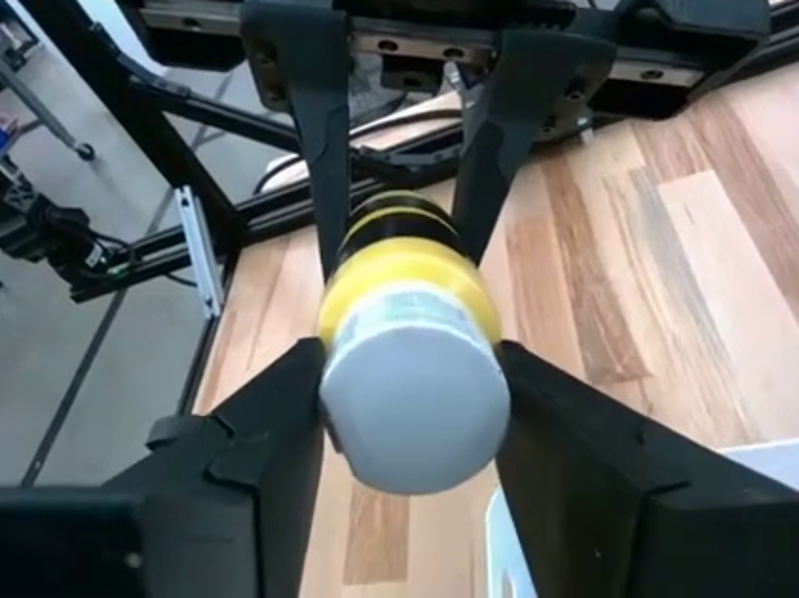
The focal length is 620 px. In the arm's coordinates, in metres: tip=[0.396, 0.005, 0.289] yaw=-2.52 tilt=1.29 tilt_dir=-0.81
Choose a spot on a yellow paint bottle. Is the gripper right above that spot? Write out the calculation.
Yellow paint bottle: pixel (414, 392)
Spot straight below the gripper: (409, 365)
Gap right in the image ≈ 0.006 m
Gap up in the image ≈ -0.020 m
Image right, in the arm's axes = (cos(yaw), sin(yaw)) = (cos(-2.52), sin(-2.52)) = (-0.813, -0.582)
Image up, in the arm's axes = (-sin(yaw), cos(yaw)) = (0.582, -0.813)
Move = gap right · image right + gap up · image up = 0.006 · (-0.813, -0.582) + (-0.020) · (0.582, -0.813) = (-0.017, 0.013) m
Target = tip + move = (0.396, 0.005) + (-0.017, 0.013) = (0.379, 0.018) m
Distance to move = √((-0.017)² + 0.013²) = 0.021 m
Lined up (within 0.02 m)? 0.021 ≥ 0.02, so no
